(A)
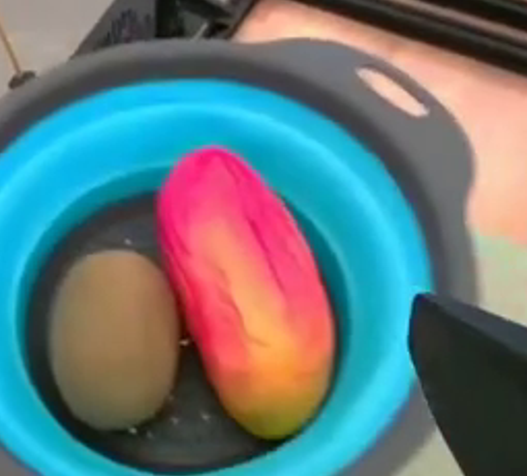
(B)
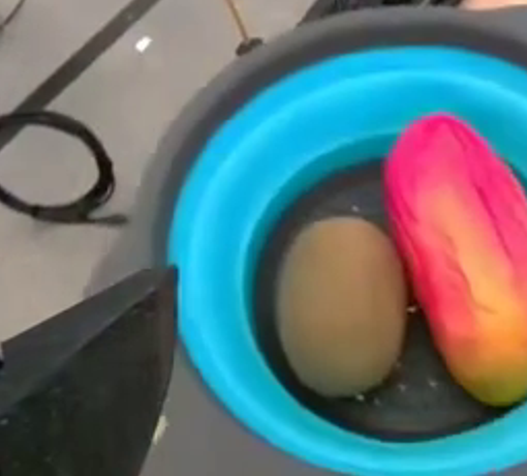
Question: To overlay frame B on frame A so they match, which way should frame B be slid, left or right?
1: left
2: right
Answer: 1

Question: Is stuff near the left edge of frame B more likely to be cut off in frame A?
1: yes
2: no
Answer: 1

